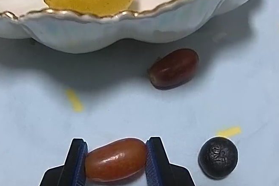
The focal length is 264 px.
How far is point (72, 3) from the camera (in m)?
0.15
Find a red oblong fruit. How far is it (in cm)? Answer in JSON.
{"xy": [115, 162], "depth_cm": 11.4}
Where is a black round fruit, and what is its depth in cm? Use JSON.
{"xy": [219, 159], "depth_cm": 12.1}
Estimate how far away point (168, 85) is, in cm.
15.5
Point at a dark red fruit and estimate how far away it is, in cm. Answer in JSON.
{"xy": [173, 67], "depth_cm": 15.3}
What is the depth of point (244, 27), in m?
0.19
